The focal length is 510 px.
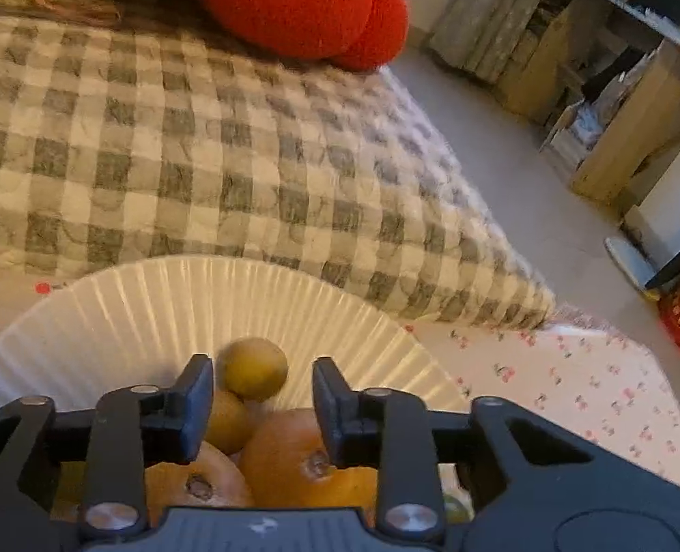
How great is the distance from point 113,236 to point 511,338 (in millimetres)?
265

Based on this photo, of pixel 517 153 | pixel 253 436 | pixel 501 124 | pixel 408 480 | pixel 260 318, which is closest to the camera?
pixel 408 480

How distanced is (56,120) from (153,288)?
0.097 m

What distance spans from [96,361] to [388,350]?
0.410 feet

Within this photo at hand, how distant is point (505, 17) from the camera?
1.936m

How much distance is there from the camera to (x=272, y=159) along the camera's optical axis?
25.7cm

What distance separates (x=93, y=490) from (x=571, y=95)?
227.4 cm

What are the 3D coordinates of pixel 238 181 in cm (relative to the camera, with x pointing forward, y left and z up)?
(24.4, 4.9, 4.7)

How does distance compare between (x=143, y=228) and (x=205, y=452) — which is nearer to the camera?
(x=205, y=452)

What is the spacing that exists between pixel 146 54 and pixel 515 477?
0.942 ft

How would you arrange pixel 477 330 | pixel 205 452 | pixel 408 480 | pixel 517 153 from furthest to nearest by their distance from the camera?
pixel 517 153 > pixel 477 330 > pixel 205 452 > pixel 408 480

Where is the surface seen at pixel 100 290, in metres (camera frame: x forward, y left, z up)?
(0.177, 0.090, -0.006)

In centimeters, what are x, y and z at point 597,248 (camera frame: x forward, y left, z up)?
(155.6, -87.3, 8.3)

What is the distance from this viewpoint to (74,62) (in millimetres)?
231

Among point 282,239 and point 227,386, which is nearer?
point 227,386

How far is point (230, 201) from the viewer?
0.790ft

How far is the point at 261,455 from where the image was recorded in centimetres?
16.9

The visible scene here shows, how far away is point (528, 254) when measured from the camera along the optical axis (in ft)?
4.295

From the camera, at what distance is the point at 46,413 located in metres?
0.081

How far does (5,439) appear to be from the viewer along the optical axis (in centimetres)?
7.6

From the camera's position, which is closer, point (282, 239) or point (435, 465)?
point (435, 465)

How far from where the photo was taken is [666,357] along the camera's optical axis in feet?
4.112

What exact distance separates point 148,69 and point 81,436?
23.1cm
